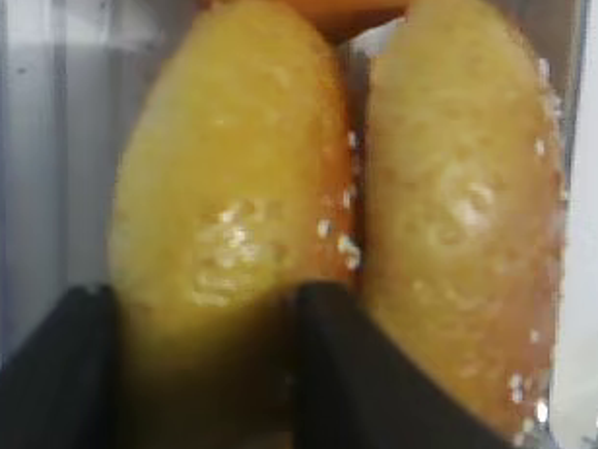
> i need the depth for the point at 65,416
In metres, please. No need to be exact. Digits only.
0.09
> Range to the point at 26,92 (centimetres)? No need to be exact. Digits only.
17
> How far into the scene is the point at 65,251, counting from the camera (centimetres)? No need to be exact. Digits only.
19
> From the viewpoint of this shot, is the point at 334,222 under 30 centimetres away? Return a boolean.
True
